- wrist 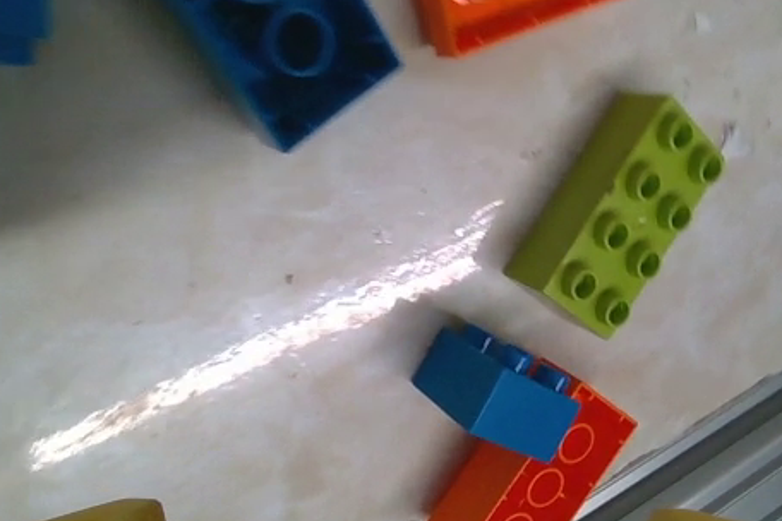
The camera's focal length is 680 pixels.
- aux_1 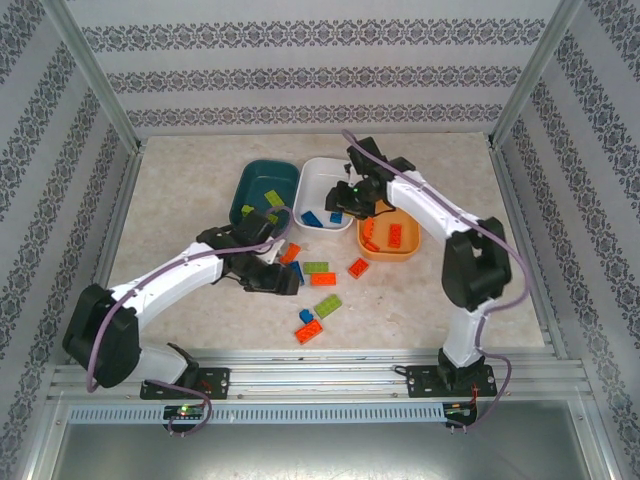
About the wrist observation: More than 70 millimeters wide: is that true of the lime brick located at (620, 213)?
No.
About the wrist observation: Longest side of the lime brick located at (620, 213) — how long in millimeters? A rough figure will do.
The object referred to as the lime brick located at (620, 213) is roughly 62 millimeters long.
